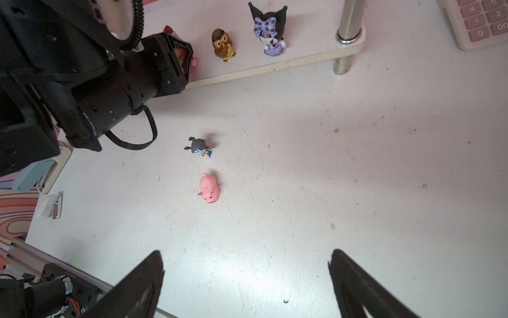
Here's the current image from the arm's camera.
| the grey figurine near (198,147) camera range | 32.7 cm |
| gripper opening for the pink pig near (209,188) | 3.5 cm |
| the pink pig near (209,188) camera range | 31.8 cm |
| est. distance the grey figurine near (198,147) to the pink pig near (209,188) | 7.2 cm |
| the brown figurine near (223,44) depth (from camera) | 28.0 cm |
